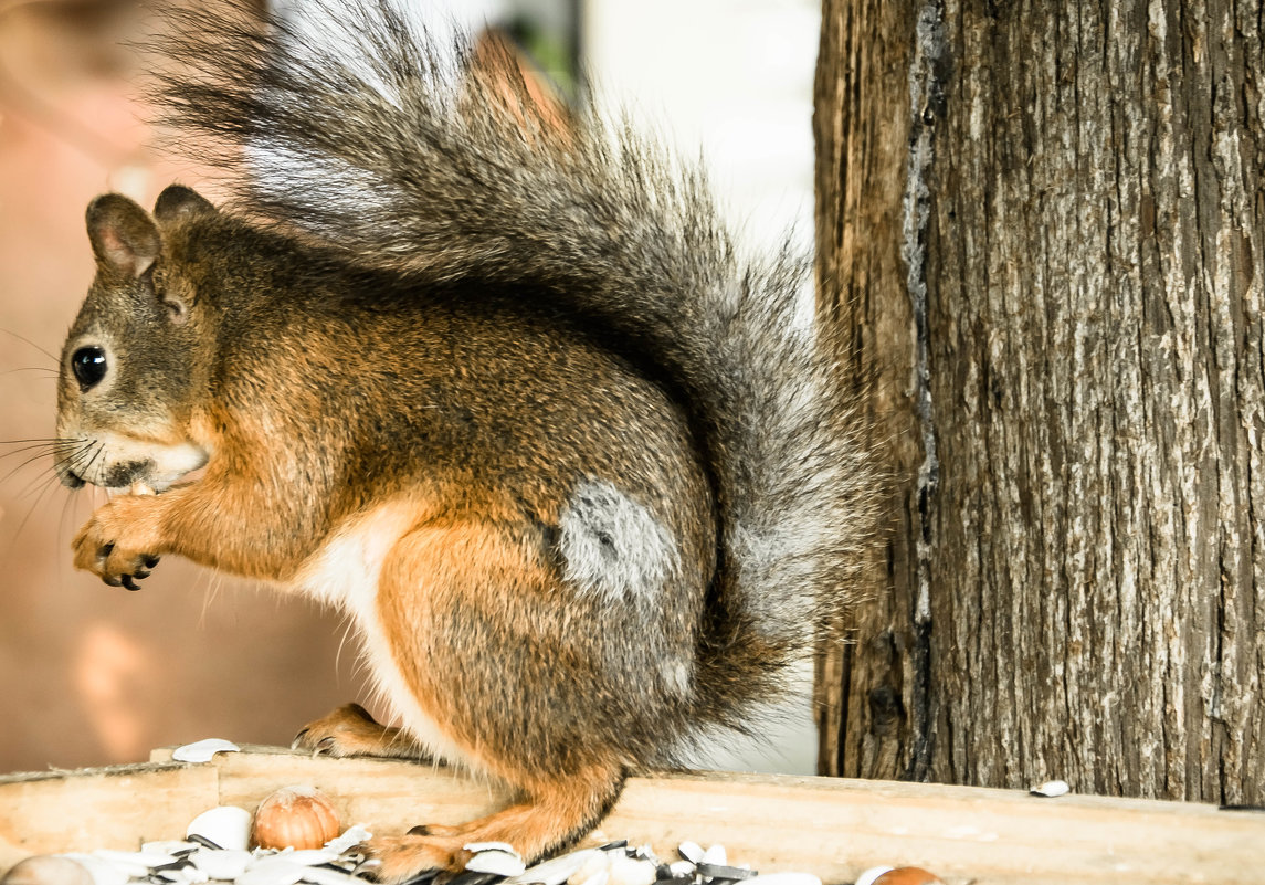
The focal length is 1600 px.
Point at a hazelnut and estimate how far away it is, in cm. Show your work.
Position in the image: (295, 820)
Opposite edges: (254, 824), (337, 814)
Span in pixels = √((337 − 254)² + (824 − 814)²) = 84 px
Physical span ≈ 1.8 cm
Depth = focal length × physical span ÷ span in pixels = 1600 × 1.8 ÷ 84 = 34.3 cm
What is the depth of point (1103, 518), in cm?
36.4
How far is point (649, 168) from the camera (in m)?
0.368
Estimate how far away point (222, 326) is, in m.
0.386
